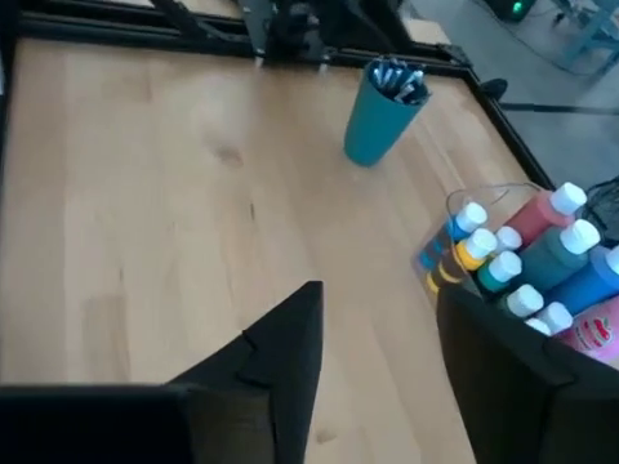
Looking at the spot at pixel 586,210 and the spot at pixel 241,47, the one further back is the spot at pixel 586,210.
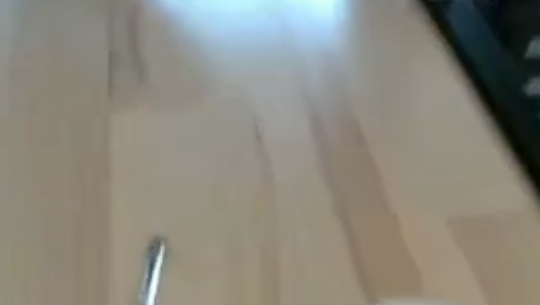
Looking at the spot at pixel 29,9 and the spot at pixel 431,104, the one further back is the spot at pixel 29,9.
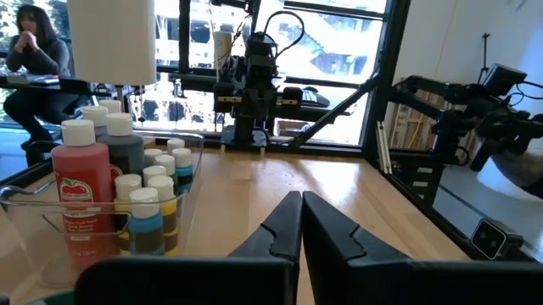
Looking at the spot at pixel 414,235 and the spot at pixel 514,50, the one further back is the spot at pixel 514,50.
